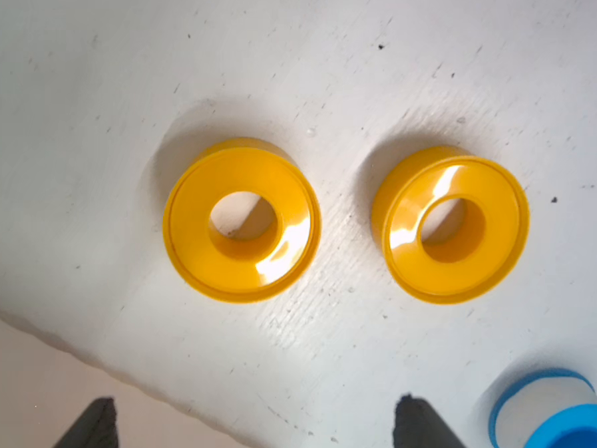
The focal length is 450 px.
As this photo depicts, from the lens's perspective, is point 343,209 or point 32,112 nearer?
point 32,112

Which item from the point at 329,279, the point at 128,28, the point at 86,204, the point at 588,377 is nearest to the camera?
the point at 128,28

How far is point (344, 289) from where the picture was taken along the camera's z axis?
197mm

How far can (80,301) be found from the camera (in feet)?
0.598

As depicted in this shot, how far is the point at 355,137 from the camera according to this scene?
0.171m

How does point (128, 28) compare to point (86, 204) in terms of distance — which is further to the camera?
point (86, 204)

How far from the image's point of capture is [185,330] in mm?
194

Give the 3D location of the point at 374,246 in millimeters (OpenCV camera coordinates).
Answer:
(31, 8, 191)

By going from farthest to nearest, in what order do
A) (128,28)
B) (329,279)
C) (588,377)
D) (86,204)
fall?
(588,377) → (329,279) → (86,204) → (128,28)

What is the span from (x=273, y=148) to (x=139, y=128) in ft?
0.163

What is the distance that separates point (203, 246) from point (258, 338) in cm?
5.6

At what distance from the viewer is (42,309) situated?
0.596ft

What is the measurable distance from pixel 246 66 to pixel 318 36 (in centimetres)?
2.8

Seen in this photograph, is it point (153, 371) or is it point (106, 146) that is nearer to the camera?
point (106, 146)

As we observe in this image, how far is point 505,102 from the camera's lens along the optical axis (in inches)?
6.83

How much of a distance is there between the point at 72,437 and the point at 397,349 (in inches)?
6.09

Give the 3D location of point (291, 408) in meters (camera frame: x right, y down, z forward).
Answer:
(-0.004, 0.078, 0.217)

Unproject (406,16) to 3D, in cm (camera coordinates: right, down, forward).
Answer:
(3.8, -7.0, 15.6)

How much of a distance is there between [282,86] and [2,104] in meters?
0.100

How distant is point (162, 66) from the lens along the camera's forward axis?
152 millimetres

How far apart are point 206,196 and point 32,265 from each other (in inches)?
3.08

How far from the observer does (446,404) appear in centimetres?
22.7

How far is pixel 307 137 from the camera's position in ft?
0.553
